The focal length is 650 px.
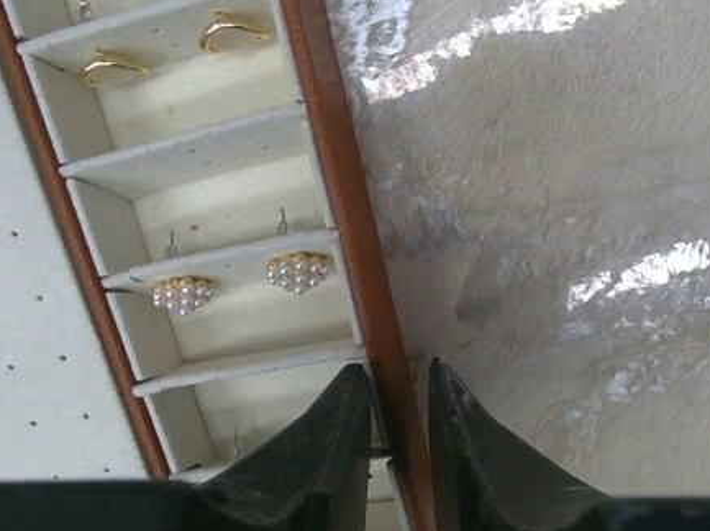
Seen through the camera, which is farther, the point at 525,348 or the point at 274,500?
the point at 525,348

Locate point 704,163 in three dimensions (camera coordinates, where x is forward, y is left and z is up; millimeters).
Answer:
(131, -74, 22)

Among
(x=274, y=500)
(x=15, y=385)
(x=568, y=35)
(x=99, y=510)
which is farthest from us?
(x=15, y=385)

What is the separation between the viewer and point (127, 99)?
153 mm

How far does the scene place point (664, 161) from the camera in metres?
0.13

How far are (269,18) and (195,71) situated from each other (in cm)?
2.4

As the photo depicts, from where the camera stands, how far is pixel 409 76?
0.14 metres

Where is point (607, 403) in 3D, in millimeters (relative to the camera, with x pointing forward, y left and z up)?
(149, -61, -33)

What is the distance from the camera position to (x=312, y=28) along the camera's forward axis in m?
0.13

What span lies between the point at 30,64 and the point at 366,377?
91 millimetres

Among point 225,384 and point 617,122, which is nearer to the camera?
point 617,122

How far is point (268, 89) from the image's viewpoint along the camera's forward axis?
0.15 meters

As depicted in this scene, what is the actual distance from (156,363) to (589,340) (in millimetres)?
101

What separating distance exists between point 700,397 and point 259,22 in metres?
0.13

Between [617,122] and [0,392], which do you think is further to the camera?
[0,392]

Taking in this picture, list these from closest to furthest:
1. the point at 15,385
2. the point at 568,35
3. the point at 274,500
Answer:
1. the point at 274,500
2. the point at 568,35
3. the point at 15,385

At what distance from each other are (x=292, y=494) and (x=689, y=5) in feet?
0.39

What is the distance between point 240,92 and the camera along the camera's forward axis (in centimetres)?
14.8

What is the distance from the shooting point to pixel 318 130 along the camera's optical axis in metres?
0.13

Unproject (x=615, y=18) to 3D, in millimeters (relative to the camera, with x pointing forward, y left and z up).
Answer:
(129, -53, 50)

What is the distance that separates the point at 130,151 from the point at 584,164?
95 mm

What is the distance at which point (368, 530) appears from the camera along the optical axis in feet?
0.48

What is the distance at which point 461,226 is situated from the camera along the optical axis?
146mm
